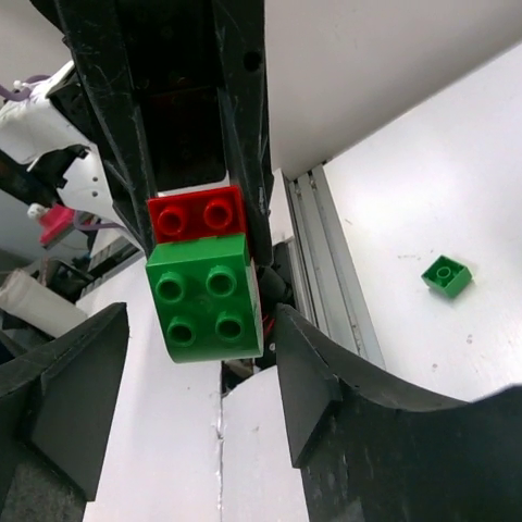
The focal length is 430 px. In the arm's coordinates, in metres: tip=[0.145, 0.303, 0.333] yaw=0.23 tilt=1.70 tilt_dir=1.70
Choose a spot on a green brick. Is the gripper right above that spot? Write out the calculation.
Green brick: pixel (201, 297)
Where the gripper would land: (199, 312)
Offset right in the picture ~ 0.009 m
Offset up in the picture ~ -0.005 m (as if seen from straight overhead; perspective puts the point's pixel above the landing spot)
Picture right, in the arm's axes = (cos(yaw), sin(yaw)) = (cos(0.23), sin(0.23)) = (0.974, 0.228)
Picture up, in the arm's axes = (-sin(yaw), cos(yaw)) = (-0.228, 0.974)
Move = offset right * picture right + offset up * picture up = 0.009 * (0.974, 0.228) + (-0.005) * (-0.228, 0.974) = (0.010, -0.003) m
Target = tip + move = (0.145, 0.303) + (0.010, -0.003) = (0.155, 0.300) m
Distance to move = sqrt(0.010**2 + (-0.003)**2) = 0.010 m
Lined up (within 0.02 m)? 0.010 < 0.02, so yes
